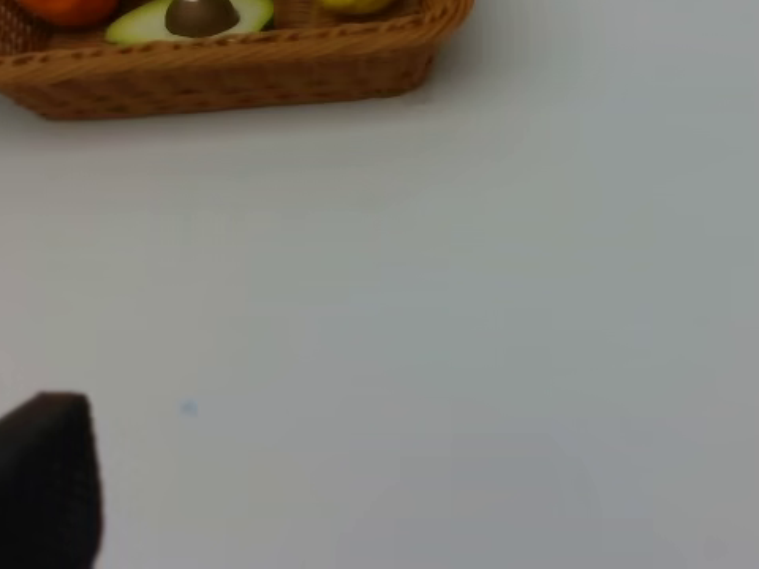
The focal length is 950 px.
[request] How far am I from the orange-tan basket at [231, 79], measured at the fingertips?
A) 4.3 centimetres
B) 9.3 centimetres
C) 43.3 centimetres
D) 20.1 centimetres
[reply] C) 43.3 centimetres
